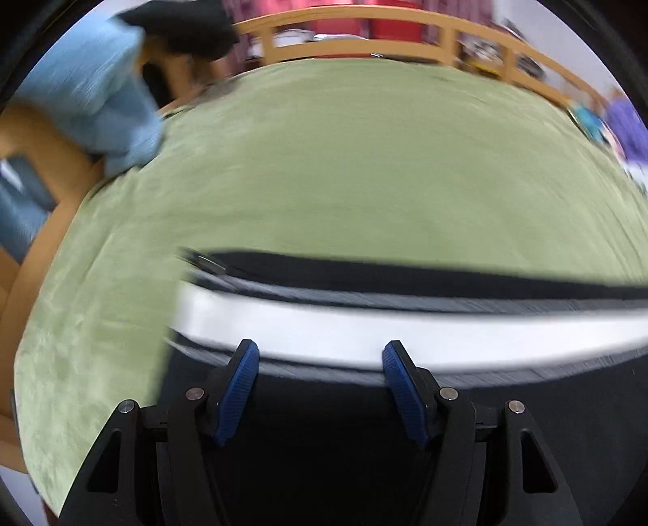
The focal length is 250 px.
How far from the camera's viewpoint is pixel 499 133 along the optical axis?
29.1 centimetres

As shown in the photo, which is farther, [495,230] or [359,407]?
[495,230]

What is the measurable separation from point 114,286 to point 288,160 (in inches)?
9.06

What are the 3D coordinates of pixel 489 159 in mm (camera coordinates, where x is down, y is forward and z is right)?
(-158, 240, 219)

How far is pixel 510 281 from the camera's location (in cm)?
14.4

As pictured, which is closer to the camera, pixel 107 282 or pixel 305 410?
pixel 305 410

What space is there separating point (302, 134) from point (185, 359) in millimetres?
305

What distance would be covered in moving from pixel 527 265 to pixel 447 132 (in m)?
0.243

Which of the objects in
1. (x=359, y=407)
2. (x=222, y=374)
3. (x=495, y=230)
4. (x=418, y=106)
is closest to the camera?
(x=222, y=374)

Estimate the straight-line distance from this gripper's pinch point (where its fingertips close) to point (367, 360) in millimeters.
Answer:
28

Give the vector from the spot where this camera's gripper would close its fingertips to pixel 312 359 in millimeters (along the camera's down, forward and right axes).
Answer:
(9, 4, -4)

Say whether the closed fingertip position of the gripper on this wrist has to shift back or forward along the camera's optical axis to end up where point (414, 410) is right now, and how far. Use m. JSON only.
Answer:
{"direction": "back", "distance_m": 0.056}

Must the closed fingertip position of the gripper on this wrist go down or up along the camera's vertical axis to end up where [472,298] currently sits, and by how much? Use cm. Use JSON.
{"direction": "up", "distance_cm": 2.3}

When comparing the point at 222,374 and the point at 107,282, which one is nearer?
the point at 222,374

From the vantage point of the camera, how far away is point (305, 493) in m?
0.094

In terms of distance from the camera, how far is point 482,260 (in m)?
0.158

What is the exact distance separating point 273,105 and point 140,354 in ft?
1.580

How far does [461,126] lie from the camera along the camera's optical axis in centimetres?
29.9

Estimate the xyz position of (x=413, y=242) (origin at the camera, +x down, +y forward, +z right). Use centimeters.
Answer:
(-2.9, 17.4, 6.9)

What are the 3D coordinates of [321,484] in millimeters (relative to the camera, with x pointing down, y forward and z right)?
(104, 97, 1)

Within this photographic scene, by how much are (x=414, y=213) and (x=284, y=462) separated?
0.199m

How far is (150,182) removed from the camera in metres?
0.292

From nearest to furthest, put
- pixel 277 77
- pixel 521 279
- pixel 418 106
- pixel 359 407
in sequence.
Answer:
pixel 359 407 → pixel 521 279 → pixel 418 106 → pixel 277 77

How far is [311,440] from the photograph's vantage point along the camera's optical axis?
0.362 feet

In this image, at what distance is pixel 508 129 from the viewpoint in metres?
0.306

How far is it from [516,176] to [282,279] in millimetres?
306

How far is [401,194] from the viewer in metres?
0.206
